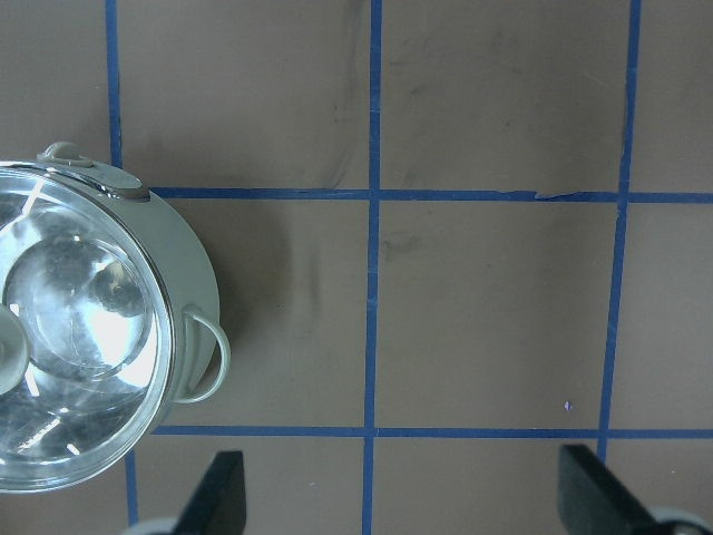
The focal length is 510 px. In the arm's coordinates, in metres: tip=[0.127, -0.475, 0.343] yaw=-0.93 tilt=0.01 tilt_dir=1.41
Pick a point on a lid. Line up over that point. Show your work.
Lid: pixel (85, 334)
Where the gripper would land: (375, 296)
Error right in the image ≈ -0.260 m
Error up in the image ≈ -0.022 m
Image right, in the arm's axes = (cos(yaw), sin(yaw)) = (cos(-0.93), sin(-0.93)) = (0.598, -0.802)
Image up, in the arm's axes = (-sin(yaw), cos(yaw)) = (0.802, 0.598)
Move = error right * image right + error up * image up = -0.260 * (0.598, -0.802) + (-0.022) * (0.802, 0.598) = (-0.173, 0.195) m
Goal = tip + move = (0.127, -0.475) + (-0.173, 0.195) = (-0.046, -0.280) m
Length of the move = sqrt((-0.173)^2 + 0.195^2) = 0.261 m
Lined up before the move (within 0.02 m)? 0.261 >= 0.02, so no
